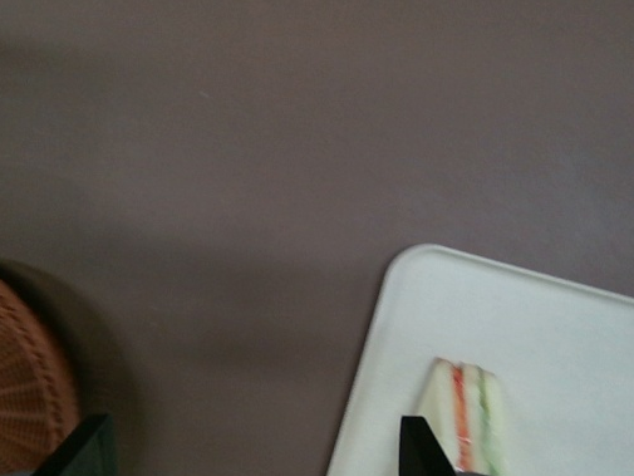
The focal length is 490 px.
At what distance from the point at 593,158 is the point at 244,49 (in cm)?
28.0

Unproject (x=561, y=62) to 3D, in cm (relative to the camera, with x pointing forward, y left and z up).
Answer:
(37.3, -18.0, 12.9)

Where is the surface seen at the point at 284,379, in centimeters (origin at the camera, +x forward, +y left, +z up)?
(39.6, 2.7, -11.7)

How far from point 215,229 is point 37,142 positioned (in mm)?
178

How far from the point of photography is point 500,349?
375 mm

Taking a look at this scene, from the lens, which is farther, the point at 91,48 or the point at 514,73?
the point at 91,48

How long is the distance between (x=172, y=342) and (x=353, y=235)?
17.7 centimetres

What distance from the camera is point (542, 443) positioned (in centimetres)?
37.3

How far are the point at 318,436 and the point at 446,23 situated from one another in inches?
13.40

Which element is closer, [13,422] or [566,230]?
[566,230]

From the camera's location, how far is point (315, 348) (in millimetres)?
393

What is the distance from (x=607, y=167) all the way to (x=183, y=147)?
327 mm

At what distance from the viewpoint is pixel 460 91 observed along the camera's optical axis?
0.381m

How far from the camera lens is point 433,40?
0.383 m

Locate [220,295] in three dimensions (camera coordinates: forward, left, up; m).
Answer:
(0.401, 0.081, -0.048)

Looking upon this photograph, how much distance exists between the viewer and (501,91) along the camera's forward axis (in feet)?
1.238

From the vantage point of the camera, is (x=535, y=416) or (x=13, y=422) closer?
(x=535, y=416)

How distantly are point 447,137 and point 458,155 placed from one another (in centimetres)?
1.6

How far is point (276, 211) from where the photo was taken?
39.6 centimetres

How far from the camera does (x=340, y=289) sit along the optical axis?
1.282ft

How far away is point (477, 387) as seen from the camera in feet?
1.235
